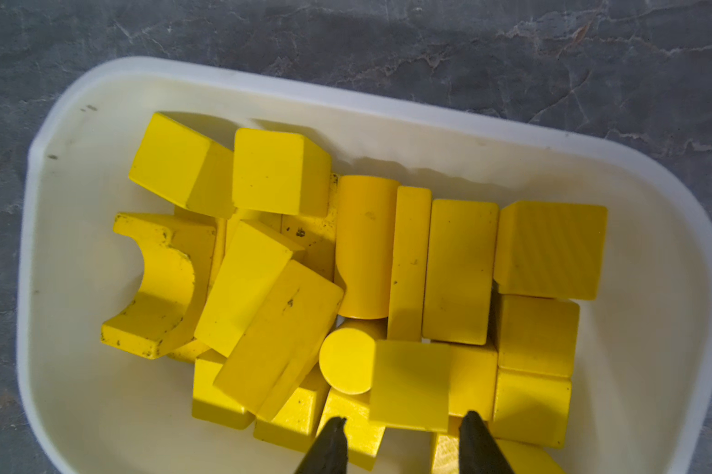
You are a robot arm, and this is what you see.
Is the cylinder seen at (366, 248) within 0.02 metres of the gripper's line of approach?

No

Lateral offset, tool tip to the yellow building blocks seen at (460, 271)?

Right 2.6 centimetres

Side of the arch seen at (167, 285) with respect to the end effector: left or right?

Left

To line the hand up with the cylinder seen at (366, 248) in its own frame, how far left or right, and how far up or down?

Left 1.6 centimetres; up 3.1 centimetres

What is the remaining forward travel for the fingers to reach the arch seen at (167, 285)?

~6.9 centimetres

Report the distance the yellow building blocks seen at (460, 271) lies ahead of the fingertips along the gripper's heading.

~5.8 centimetres

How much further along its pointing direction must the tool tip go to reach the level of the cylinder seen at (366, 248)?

~6.7 centimetres

